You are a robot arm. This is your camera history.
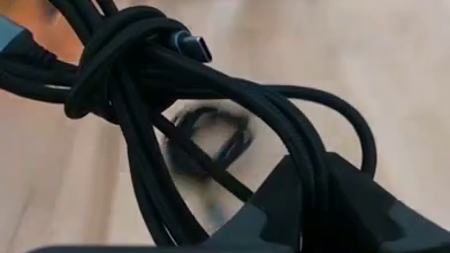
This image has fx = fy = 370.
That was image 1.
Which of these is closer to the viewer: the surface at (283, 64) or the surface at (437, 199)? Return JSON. {"answer": "surface at (437, 199)"}
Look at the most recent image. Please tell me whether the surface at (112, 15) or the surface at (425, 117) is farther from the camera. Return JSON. {"answer": "surface at (425, 117)"}
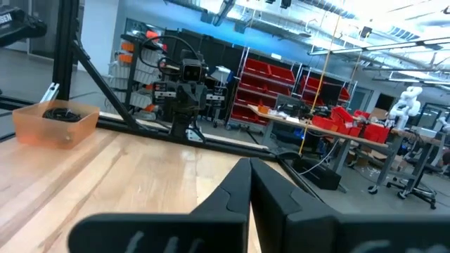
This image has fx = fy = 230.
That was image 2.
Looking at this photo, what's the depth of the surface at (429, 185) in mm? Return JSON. {"answer_mm": 4030}
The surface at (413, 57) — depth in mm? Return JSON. {"answer_mm": 4998}
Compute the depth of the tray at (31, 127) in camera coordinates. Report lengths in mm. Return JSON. {"answer_mm": 483}
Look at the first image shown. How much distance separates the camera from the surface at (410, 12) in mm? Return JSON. {"answer_mm": 475}
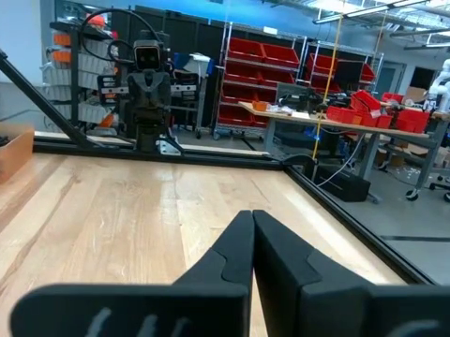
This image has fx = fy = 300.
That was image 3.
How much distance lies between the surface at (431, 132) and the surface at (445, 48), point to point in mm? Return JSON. {"answer_mm": 3433}
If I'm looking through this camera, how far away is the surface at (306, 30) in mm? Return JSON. {"answer_mm": 5049}
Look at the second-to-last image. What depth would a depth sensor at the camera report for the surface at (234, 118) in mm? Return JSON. {"answer_mm": 4608}
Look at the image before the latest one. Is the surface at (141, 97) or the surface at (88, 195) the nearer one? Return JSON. {"answer": "surface at (88, 195)"}
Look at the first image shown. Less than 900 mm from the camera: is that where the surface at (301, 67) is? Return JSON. {"answer": true}
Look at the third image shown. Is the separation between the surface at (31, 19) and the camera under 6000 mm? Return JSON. {"answer": true}
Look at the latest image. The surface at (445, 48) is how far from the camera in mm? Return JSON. {"answer_mm": 5373}
